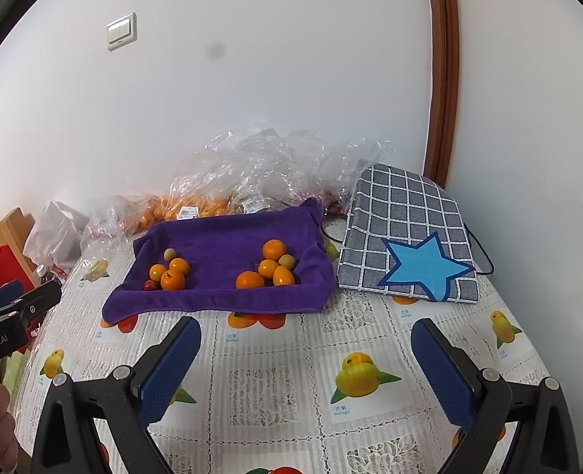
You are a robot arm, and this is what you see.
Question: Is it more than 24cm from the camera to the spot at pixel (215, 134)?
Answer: yes

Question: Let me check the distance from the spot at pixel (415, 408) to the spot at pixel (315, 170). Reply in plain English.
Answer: Roughly 43.5cm in a straight line.

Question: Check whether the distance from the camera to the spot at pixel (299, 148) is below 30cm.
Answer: no

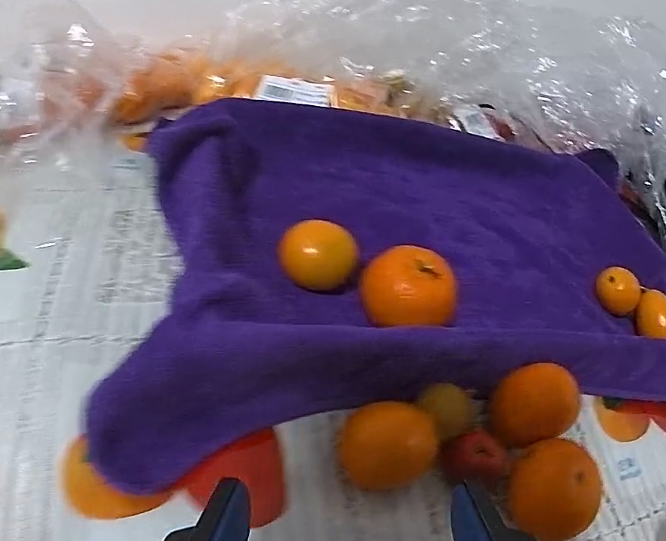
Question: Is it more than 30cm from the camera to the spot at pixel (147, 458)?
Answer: no

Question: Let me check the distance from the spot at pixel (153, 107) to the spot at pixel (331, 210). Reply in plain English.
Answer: Roughly 18.2cm in a straight line.

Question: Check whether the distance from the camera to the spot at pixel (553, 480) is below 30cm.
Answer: yes

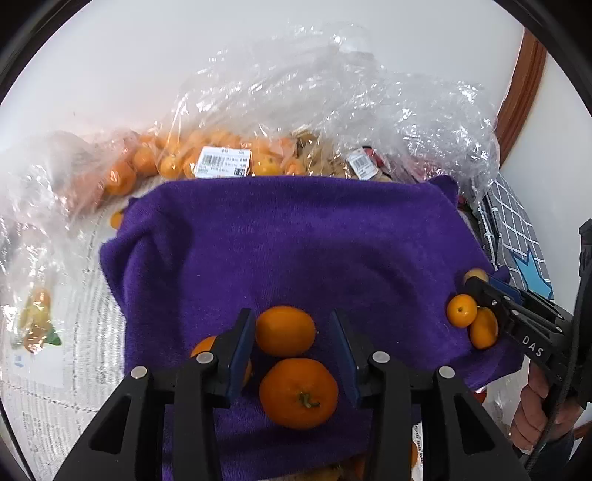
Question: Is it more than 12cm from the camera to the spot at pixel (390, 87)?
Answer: yes

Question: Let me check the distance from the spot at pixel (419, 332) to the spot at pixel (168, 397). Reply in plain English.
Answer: Roughly 17.9cm in a straight line.

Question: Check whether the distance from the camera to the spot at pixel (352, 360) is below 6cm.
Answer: no

